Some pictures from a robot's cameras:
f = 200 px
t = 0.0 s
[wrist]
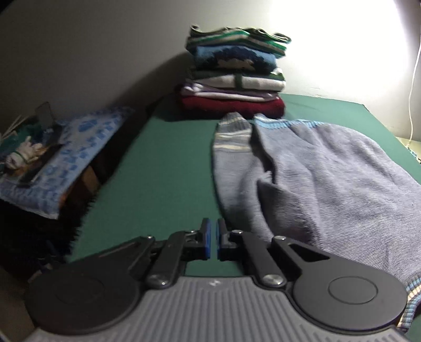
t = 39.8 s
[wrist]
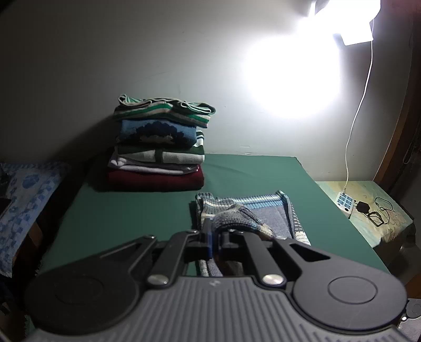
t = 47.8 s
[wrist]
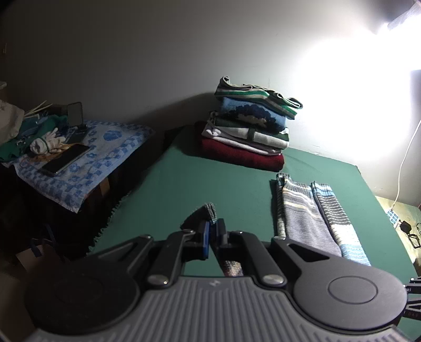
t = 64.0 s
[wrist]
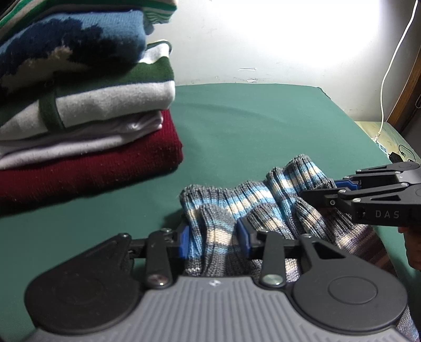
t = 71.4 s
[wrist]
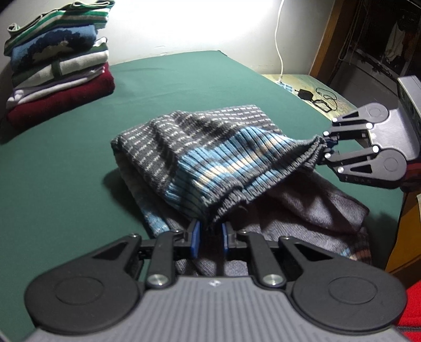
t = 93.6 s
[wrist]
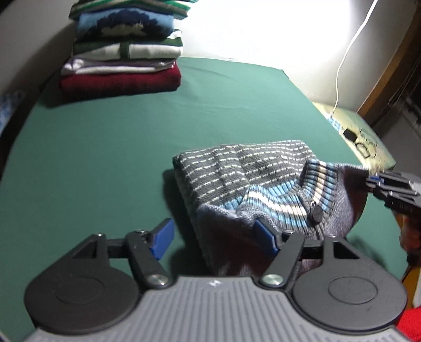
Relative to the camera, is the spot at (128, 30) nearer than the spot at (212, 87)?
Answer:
Yes.
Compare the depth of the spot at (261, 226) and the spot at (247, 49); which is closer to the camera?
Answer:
The spot at (261, 226).
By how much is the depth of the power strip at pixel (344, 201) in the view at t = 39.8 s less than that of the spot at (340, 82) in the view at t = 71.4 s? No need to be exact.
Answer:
115 centimetres.
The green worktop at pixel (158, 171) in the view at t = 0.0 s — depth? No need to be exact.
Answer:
33 centimetres.
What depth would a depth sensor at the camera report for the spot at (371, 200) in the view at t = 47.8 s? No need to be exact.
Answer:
55 centimetres.
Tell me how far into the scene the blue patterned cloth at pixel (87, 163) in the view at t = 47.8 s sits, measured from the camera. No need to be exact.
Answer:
46 centimetres.
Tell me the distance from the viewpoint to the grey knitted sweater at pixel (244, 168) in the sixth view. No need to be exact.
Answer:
24 centimetres.
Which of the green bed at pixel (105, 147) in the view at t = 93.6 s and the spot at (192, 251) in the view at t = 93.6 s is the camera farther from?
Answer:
The green bed at pixel (105, 147) in the view at t = 93.6 s.
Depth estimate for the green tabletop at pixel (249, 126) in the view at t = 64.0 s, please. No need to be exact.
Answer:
29 centimetres.
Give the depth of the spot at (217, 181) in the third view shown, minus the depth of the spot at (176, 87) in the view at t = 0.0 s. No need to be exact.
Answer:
-8 centimetres.
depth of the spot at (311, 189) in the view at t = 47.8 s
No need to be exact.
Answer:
53 centimetres.
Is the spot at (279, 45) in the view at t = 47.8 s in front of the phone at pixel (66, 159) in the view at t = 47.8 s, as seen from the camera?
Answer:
No.
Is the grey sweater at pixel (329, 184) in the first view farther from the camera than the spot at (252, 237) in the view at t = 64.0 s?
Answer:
Yes.
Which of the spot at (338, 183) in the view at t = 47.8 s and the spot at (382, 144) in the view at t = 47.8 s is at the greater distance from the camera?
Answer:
The spot at (382, 144) in the view at t = 47.8 s.
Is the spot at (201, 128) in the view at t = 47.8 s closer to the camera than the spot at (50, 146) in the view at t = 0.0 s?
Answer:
No.
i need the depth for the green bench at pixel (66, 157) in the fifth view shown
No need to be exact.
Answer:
23 centimetres.
